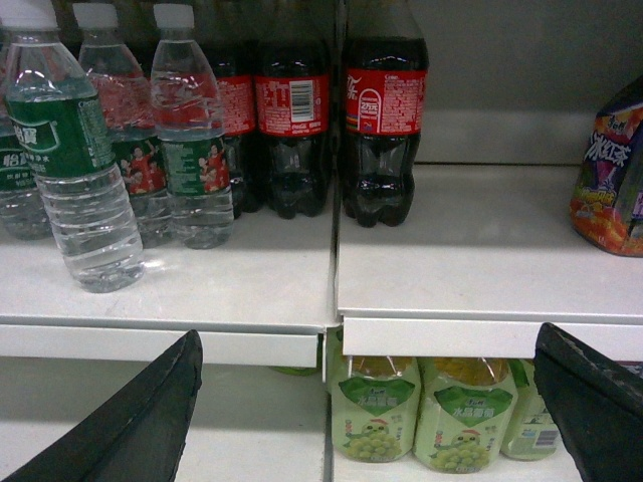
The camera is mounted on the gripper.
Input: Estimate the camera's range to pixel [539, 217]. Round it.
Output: 47cm.
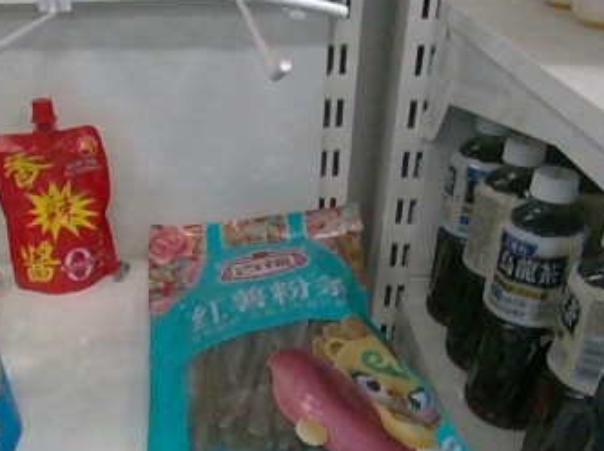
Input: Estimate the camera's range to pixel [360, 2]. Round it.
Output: 64cm.
